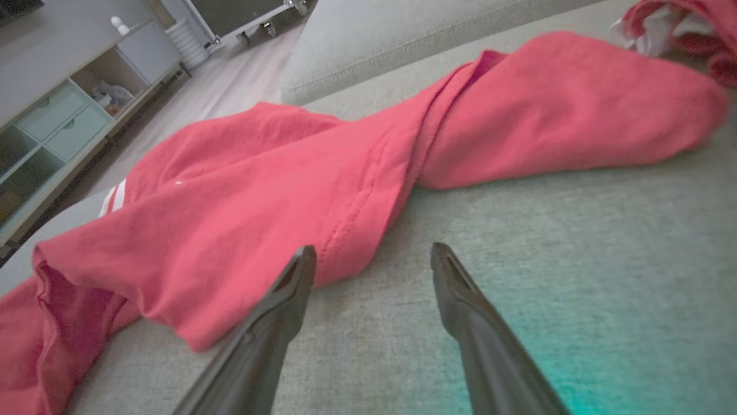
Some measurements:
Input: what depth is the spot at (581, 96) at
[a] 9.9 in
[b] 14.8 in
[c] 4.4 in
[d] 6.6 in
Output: c
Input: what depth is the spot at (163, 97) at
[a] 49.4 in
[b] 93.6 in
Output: b
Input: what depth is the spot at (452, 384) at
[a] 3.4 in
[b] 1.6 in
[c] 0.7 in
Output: a
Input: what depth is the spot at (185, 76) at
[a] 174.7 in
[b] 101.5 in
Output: b
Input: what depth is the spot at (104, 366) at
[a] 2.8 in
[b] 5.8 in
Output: b
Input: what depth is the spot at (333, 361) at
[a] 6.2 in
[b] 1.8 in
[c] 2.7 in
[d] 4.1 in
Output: d
